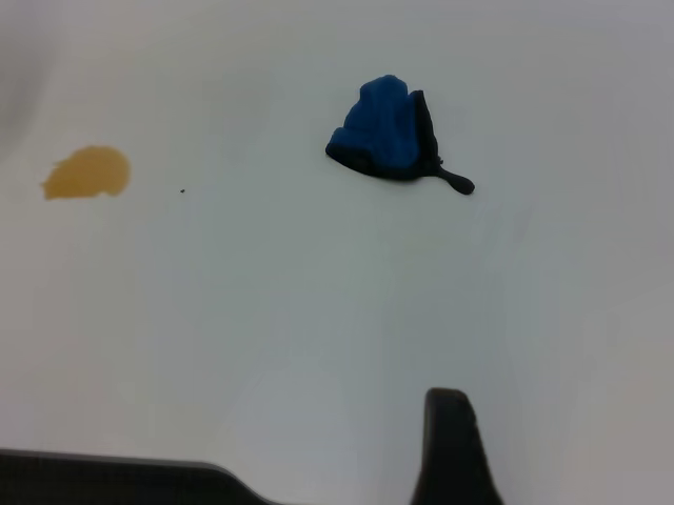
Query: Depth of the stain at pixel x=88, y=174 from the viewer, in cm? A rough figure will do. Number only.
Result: 61
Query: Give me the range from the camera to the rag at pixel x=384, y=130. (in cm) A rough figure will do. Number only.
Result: 60
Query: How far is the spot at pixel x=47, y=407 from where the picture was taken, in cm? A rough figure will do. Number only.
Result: 49
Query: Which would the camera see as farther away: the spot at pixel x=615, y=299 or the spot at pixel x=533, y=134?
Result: spot at pixel x=533, y=134
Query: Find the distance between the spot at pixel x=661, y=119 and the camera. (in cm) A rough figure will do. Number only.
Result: 63
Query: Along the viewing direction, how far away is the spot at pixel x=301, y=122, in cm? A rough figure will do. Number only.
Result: 64
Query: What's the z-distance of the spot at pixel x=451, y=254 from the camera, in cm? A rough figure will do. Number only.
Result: 55
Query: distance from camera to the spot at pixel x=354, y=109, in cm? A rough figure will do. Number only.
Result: 63
